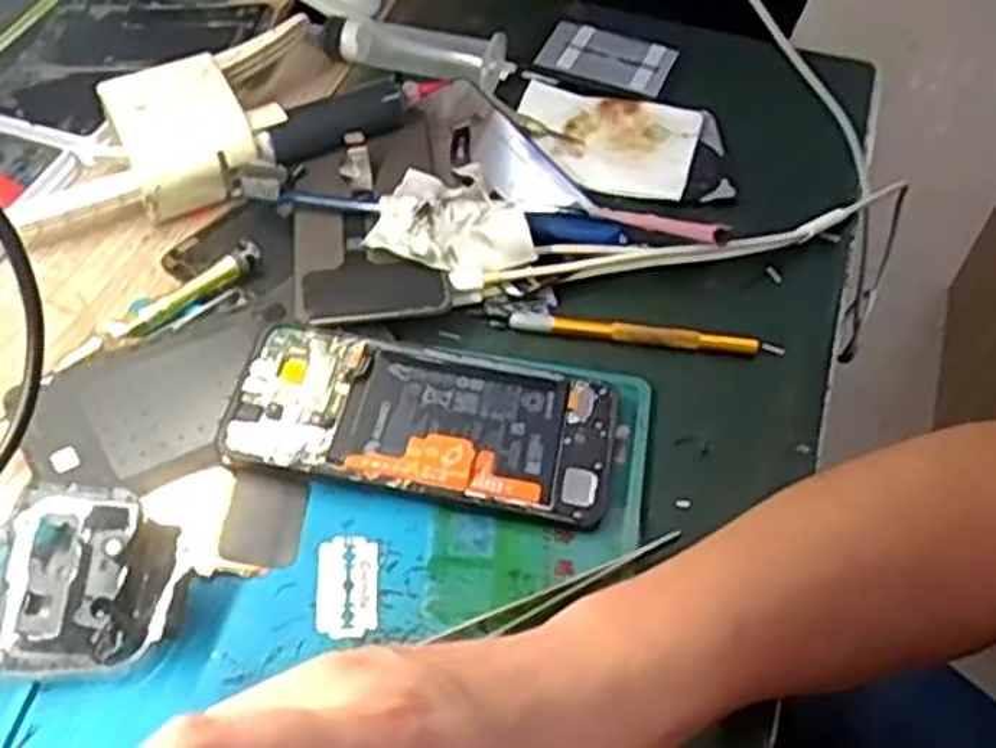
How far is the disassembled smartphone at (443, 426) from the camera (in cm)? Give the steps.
Edges: (234, 391), (613, 459)
Actual span across the line of sight ≈ 16.5 cm
Span in pixels = sqrt((613 - 234)^2 + (459 - 391)^2) = 385 px
Focal length ≈ 990 px
Distance from the camera = focal length * actual span / span in pixels = 990 * 16.5 / 385 = 42.4 cm
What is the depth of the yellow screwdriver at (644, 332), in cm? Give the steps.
Edges: (507, 320), (783, 349)
Actual span across the line of sight ≈ 13.2 cm
Span in pixels = sqrt((783 - 507)^2 + (349 - 320)^2) = 278 px
Distance from the camera = focal length * actual span / span in pixels = 990 * 13.2 / 278 = 47.0 cm
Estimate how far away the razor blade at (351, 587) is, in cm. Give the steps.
Edges: (348, 535), (346, 639)
Actual span across the line of sight ≈ 4.1 cm
Span in pixels = sqrt((348 - 346)^2 + (639 - 535)^2) = 104 px
Distance from the camera = focal length * actual span / span in pixels = 990 * 4.1 / 104 = 39.0 cm
